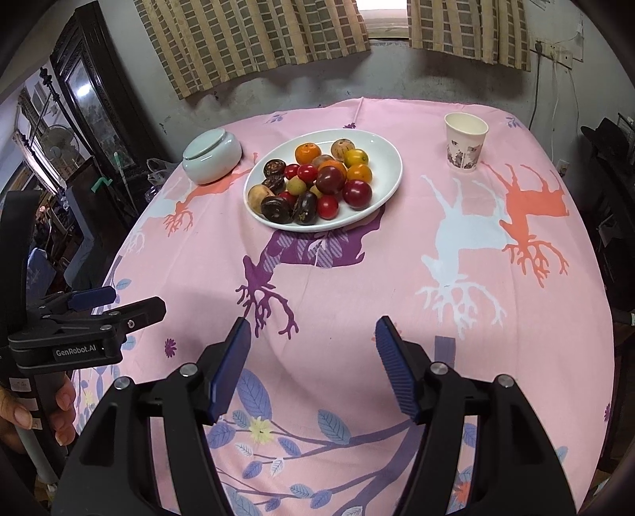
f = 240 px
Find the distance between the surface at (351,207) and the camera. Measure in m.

0.322 m

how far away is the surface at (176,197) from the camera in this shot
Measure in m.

0.489 m

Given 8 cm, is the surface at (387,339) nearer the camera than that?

no

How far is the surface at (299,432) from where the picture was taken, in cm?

20.3 cm

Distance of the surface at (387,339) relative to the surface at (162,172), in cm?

130.4 cm

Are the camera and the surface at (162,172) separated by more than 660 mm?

yes

